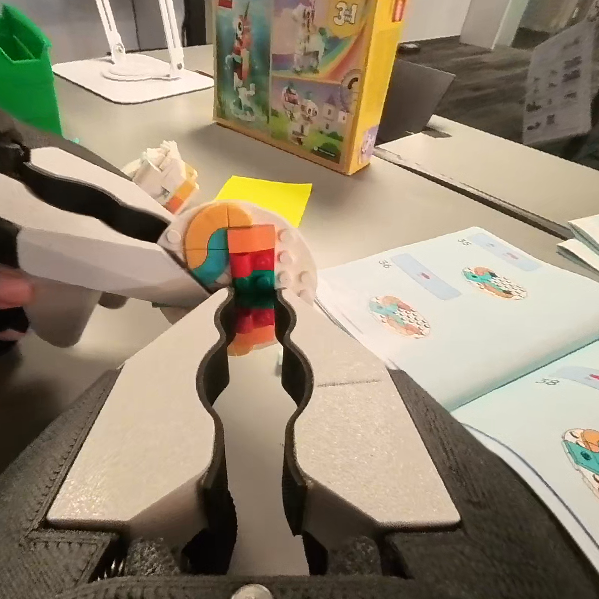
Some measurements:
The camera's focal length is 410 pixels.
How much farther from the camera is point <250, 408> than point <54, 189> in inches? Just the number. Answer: 1.7
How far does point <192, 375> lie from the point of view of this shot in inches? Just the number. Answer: 3.6
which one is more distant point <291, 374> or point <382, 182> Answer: point <382, 182>
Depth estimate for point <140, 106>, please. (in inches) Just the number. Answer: 20.6
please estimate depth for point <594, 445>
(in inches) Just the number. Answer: 7.1
